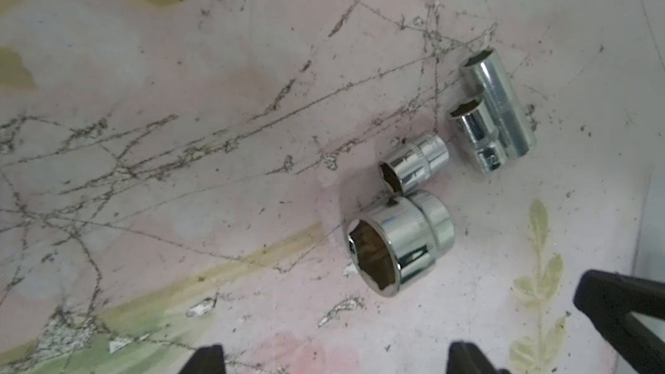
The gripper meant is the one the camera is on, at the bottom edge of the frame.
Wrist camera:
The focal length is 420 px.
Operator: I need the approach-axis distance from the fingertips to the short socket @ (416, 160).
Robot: 0.085 metres
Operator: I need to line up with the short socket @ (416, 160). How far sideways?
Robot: Right: 0.033 metres
